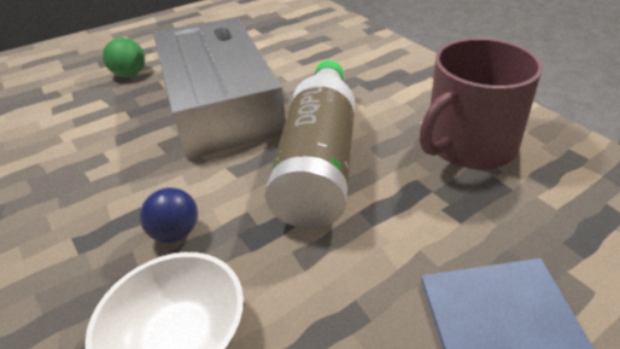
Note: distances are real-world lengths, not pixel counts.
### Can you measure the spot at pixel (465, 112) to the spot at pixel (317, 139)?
12 centimetres

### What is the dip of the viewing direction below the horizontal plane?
42°

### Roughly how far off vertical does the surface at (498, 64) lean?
0°

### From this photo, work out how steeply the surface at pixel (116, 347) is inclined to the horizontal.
48°

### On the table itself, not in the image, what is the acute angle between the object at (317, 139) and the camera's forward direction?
11°

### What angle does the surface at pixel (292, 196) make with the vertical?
0°

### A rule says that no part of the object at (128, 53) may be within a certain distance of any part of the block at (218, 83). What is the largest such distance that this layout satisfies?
2 centimetres

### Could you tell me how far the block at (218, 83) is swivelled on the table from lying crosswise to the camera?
70°

